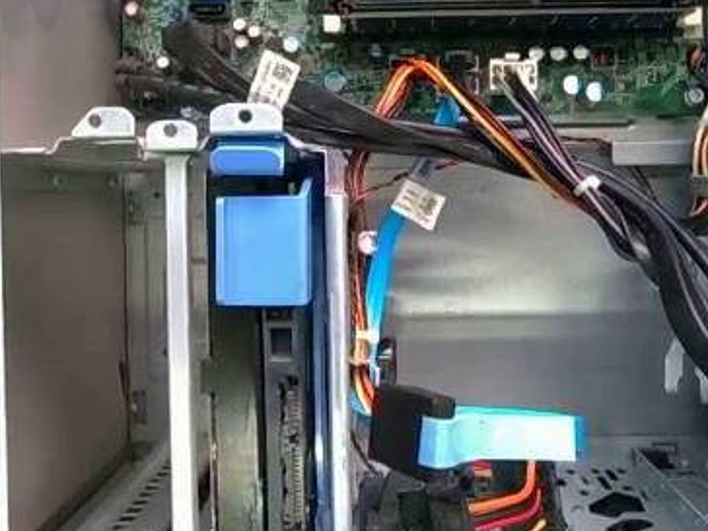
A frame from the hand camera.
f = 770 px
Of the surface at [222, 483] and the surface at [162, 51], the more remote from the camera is the surface at [162, 51].
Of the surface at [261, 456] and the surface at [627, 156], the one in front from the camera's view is the surface at [261, 456].
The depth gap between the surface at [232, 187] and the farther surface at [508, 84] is 3.9 in.
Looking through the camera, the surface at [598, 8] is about 11.9 in away.
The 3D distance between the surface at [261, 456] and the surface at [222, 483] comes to 0.4 in.
